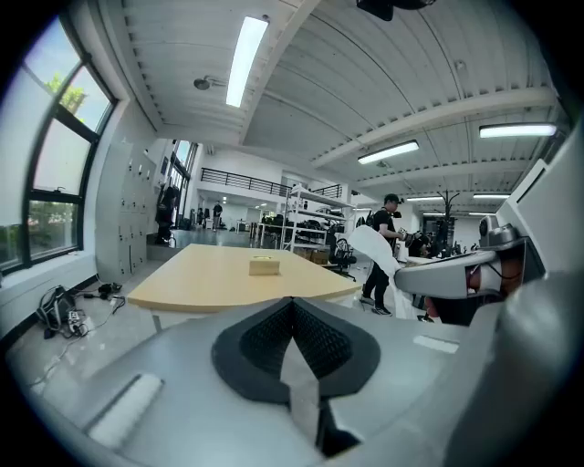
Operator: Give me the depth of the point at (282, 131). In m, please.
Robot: 2.35 meters.
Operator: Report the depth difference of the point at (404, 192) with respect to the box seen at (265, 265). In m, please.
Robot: 3.59 meters.
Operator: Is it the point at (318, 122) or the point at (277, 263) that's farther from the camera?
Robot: The point at (318, 122).
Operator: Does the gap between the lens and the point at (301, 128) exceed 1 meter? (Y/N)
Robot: Y.
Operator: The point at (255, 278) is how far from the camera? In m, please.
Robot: 0.63 meters.
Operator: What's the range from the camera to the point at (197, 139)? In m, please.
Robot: 2.19 meters.
